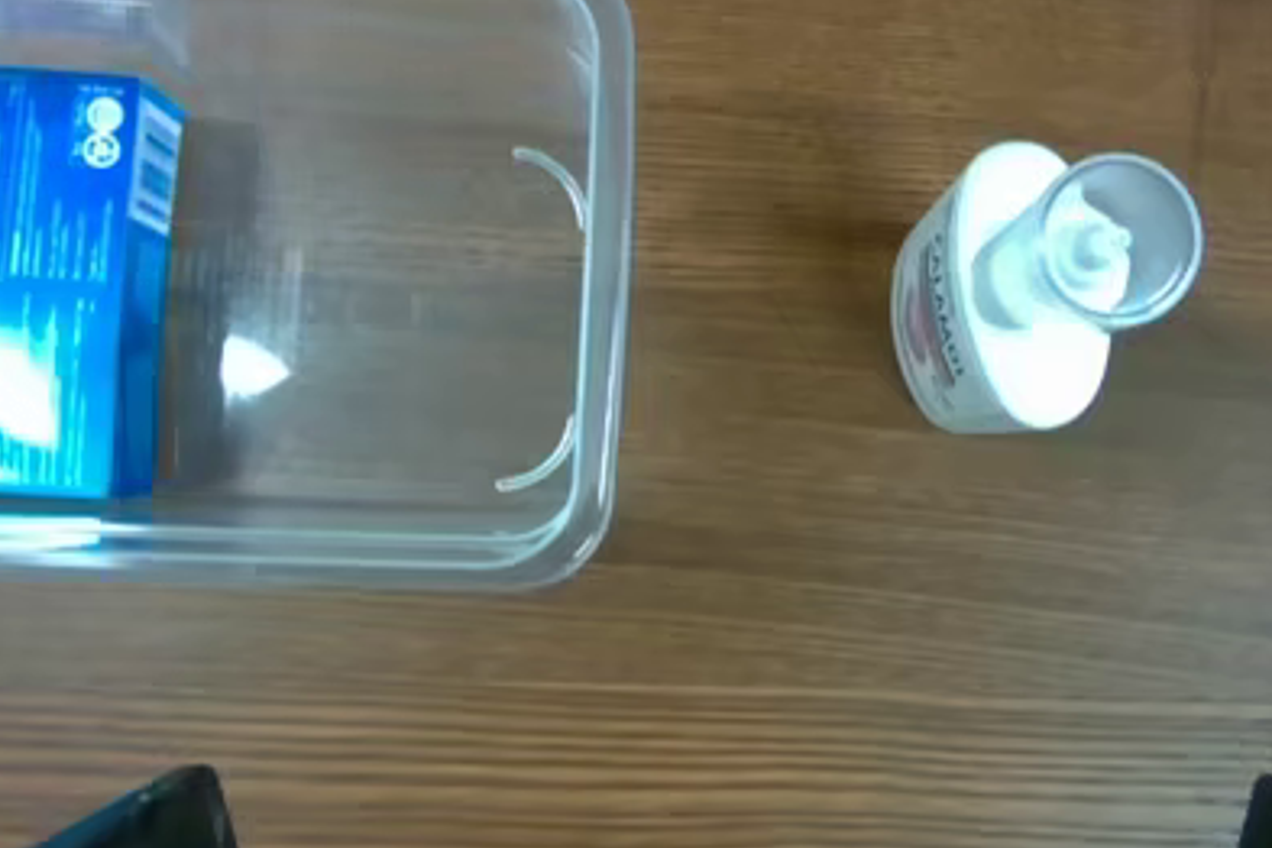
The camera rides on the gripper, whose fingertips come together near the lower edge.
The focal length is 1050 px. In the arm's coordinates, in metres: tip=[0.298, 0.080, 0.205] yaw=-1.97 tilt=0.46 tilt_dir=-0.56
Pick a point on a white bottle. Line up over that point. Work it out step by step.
White bottle: pixel (1050, 260)
Going straight down, the gripper lands at: (708, 572)
Offset right in the picture ≈ 0.057 m
Offset up in the picture ≈ 0.068 m
Picture right, in the arm's axes = (cos(yaw), sin(yaw)) = (cos(-1.97), sin(-1.97)) = (-0.389, -0.921)
Picture up, in the arm's axes = (-sin(yaw), cos(yaw)) = (0.921, -0.389)
Move = offset right × picture right + offset up × picture up = 0.057 × (-0.389, -0.921) + 0.068 × (0.921, -0.389) = (0.040, -0.079) m
Target = tip + move = (0.298, 0.080) + (0.040, -0.079) = (0.338, 0.001) m
Distance to move = √(0.040² + (-0.079)²) = 0.089 m
Lined up before moving (within 0.02 m)? 0.089 ≥ 0.02, so no
